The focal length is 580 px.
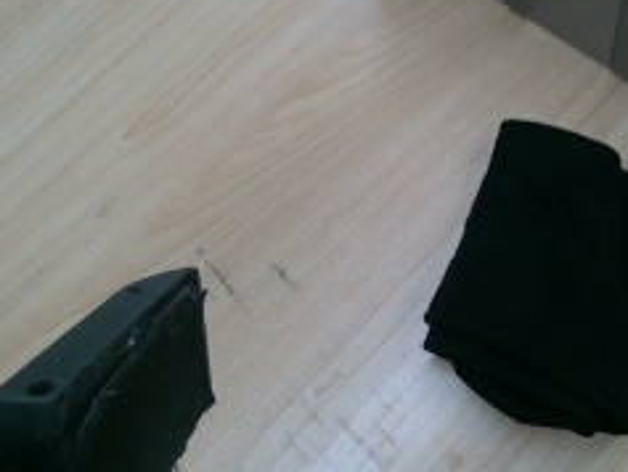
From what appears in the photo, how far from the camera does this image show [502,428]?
195mm

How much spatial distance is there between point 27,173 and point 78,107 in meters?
0.043

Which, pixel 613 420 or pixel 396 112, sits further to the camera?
pixel 396 112

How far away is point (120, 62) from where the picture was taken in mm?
326

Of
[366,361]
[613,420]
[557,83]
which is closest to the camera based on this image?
[613,420]

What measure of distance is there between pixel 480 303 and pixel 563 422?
0.148 feet

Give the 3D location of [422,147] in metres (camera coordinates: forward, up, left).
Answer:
(0.249, 0.039, -0.048)

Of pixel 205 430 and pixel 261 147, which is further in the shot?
pixel 261 147

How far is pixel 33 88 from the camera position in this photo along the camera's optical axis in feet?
1.112

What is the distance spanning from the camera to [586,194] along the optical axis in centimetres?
18.5

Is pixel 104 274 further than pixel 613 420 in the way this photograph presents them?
Yes

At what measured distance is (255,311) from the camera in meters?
0.243

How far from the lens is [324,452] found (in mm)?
212

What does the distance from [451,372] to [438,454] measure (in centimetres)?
3.0

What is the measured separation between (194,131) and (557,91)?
17.1 centimetres

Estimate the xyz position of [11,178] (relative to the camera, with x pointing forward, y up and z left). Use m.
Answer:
(0.316, 0.029, 0.152)

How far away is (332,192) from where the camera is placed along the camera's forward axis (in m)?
0.254

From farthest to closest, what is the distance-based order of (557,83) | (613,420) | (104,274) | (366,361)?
(104,274) > (557,83) > (366,361) > (613,420)

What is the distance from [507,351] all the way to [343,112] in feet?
0.462

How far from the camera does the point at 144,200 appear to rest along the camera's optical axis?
284 mm

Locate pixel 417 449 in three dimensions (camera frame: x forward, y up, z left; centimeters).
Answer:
(20.1, -7.7, -3.7)

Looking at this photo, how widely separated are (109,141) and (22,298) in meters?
0.085

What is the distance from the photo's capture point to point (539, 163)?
19.5 cm
